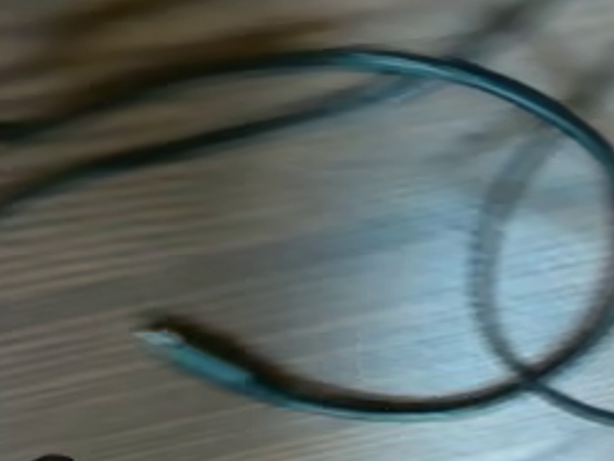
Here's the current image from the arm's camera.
The surface at <146, 268> has a depth from the camera of two hundred twenty-four millimetres.
The z-distance from the camera to the surface at <484, 289> is two hundred twenty-one millimetres.
The surface at <64, 35> sits one hundred ninety-six millimetres from the camera.
The estimated depth of the surface at <166, 103> from the camera is two hundred two millimetres.
From where the picture was taken, the surface at <209, 18> is about one hundred ninety-one millimetres away.
The camera is separated from the surface at <423, 83> by one hundred ninety-five millimetres.
Going straight from the surface at <520, 396> to the surface at <484, 289> covers forty-two millimetres.
From the viewpoint of this photo, the surface at <520, 396> is two hundred thirty-nine millimetres away.
